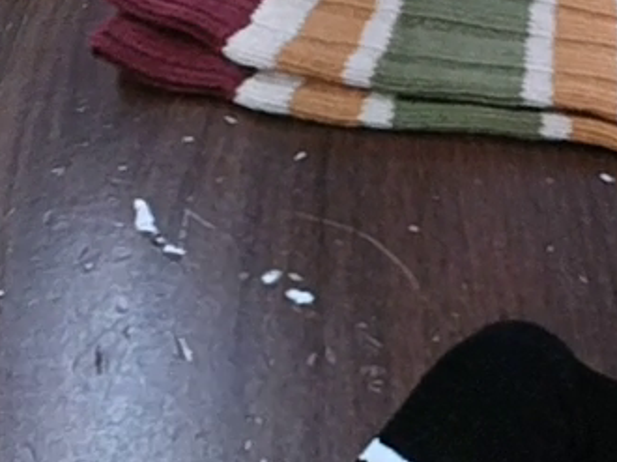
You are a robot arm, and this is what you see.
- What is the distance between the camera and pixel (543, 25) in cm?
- Around 13.8 cm
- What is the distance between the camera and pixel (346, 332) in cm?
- Around 11.6 cm
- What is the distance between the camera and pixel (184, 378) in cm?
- Around 11.4 cm
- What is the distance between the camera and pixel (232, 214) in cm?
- Around 13.0 cm
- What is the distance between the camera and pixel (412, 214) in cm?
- Around 12.7 cm
